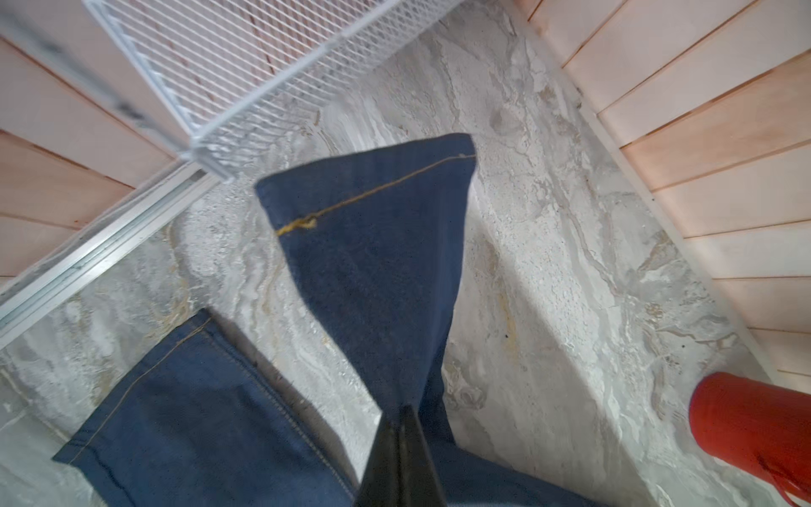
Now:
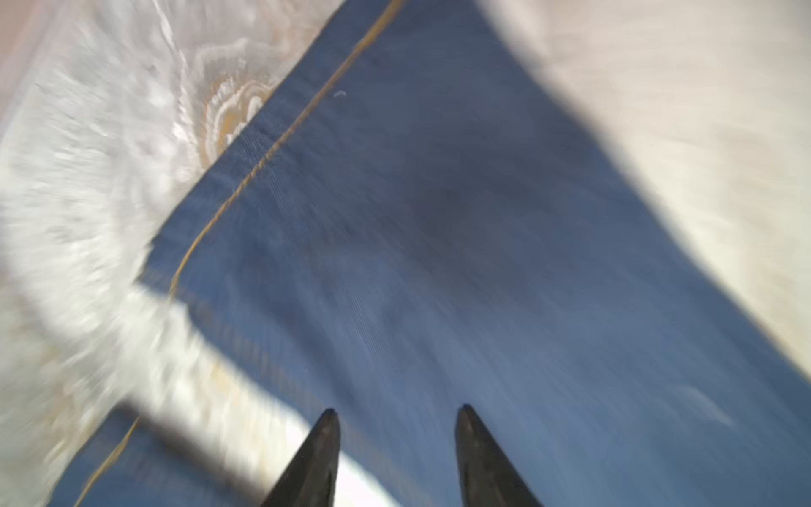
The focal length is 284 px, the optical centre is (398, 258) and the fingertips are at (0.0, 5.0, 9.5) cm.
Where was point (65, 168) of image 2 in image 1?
[227, 204]
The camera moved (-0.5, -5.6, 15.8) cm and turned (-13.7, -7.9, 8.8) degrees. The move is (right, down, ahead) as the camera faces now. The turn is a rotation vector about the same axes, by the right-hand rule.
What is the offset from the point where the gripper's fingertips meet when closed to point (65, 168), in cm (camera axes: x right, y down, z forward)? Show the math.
In image 1: (227, 204)
Lens distortion: small
With the camera's turn undone = (227, 204) rotated by (13.7, 7.9, -8.8) degrees = (257, 161)
Parallax in x = 257 - 65 = 192 px
Pixels from centre = 257 - 398 = -141 px
Depth = (focal length * move right - pixels from centre * move ahead) / parallax = (284 * (-0.5) - (-141) * 15.8) / 192 = (-142 - (-2227.8)) / 192 = 2085.8 / 192 = 10.9 cm
Right of the camera ~ -12.8 cm
Down from the camera ~ -3.3 cm
From the fingertips = (right, down, depth) - fingertips = (-12.8, -3.3, 10.9) - (0.0, 5.0, 9.5) = (-12.8, -8.3, 1.4) cm
Would closing now pinch that exact spot? no
